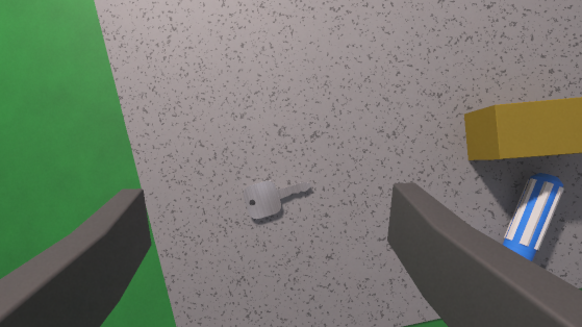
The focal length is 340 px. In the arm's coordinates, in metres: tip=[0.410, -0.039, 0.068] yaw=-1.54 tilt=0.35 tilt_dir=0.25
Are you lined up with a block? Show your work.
Block: pixel (531, 129)
Where the gripper would land: (280, 191)
Offset right in the image ≈ 0.130 m
Offset up in the image ≈ 0.031 m
Image right, in the arm's axes = (cos(yaw), sin(yaw)) = (cos(-1.54), sin(-1.54)) = (0.031, -1.000)
Image up, in the arm's axes = (-sin(yaw), cos(yaw)) = (1.000, 0.031)
Move = offset right × image right + offset up × image up = 0.130 × (0.031, -1.000) + 0.031 × (1.000, 0.031) = (0.035, -0.129) m
Goal = tip + move = (0.410, -0.039) + (0.035, -0.129) = (0.445, -0.168) m
Distance to move = √(0.035² + (-0.129)²) = 0.134 m
Lined up (within 0.02 m)? 0.134 ≥ 0.02, so no
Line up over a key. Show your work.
Key: pixel (269, 197)
Where the gripper would land: (280, 191)
Offset right in the image ≈ -0.007 m
Offset up in the image ≈ -0.004 m
Image right, in the arm's axes = (cos(yaw), sin(yaw)) = (cos(-1.54), sin(-1.54)) = (0.031, -1.000)
Image up, in the arm's axes = (-sin(yaw), cos(yaw)) = (1.000, 0.031)
Move = offset right × image right + offset up × image up = -0.007 × (0.031, -1.000) + (-0.004) × (1.000, 0.031) = (-0.004, 0.007) m
Goal = tip + move = (0.410, -0.039) + (-0.004, 0.007) = (0.406, -0.032) m
Distance to move = √((-0.004)² + 0.007²) = 0.008 m
Lined up to begin with (within 0.02 m)? 0.008 < 0.02, so yes
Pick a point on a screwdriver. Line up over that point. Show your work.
Screwdriver: pixel (533, 215)
Where the gripper would land: (280, 191)
Offset right in the image ≈ 0.141 m
Offset up in the image ≈ -0.014 m
Image right, in the arm's axes = (cos(yaw), sin(yaw)) = (cos(-1.54), sin(-1.54)) = (0.031, -1.000)
Image up, in the arm's axes = (-sin(yaw), cos(yaw)) = (1.000, 0.031)
Move = offset right × image right + offset up × image up = 0.141 × (0.031, -1.000) + (-0.014) × (1.000, 0.031) = (-0.010, -0.141) m
Goal = tip + move = (0.410, -0.039) + (-0.010, -0.141) = (0.400, -0.180) m
Distance to move = √((-0.010)² + (-0.141)²) = 0.141 m
Lined up to begin with (within 0.02 m)? 0.141 ≥ 0.02, so no
